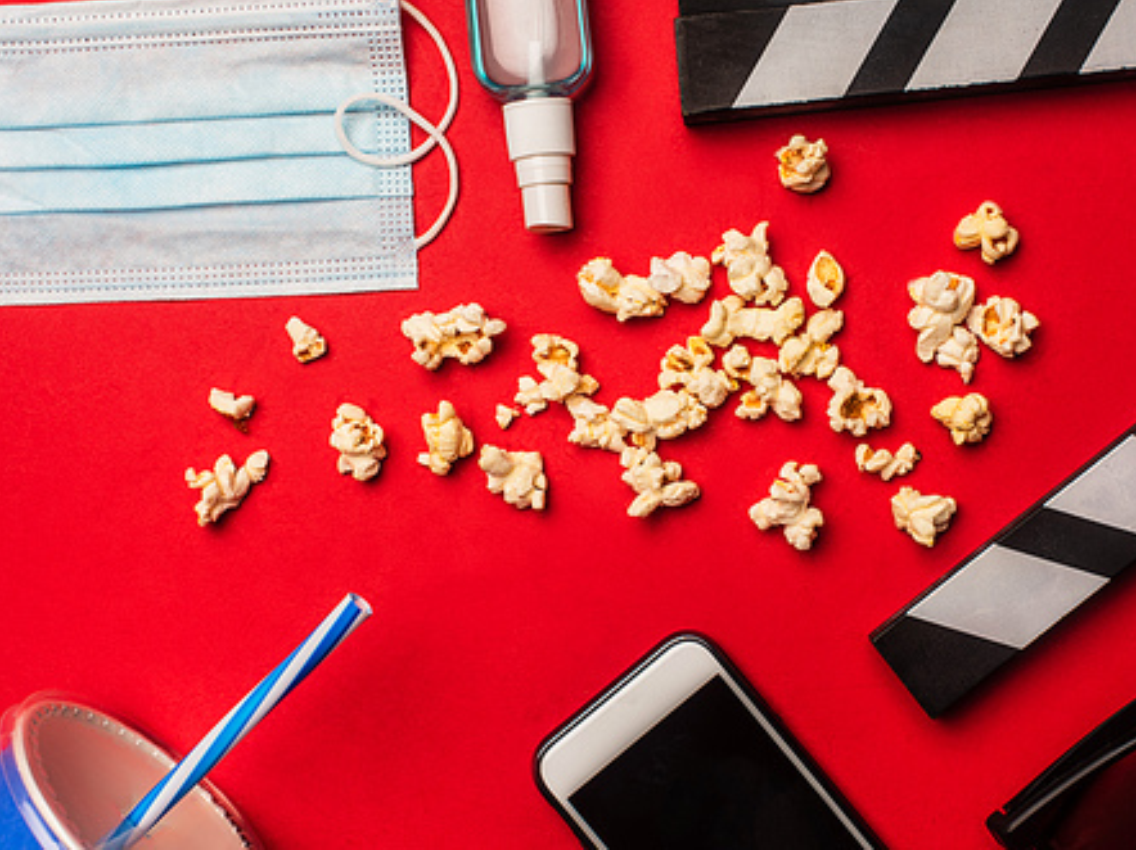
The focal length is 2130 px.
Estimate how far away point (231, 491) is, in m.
0.665
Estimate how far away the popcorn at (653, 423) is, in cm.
65.5
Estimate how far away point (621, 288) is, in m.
0.652
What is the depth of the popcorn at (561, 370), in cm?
65.7
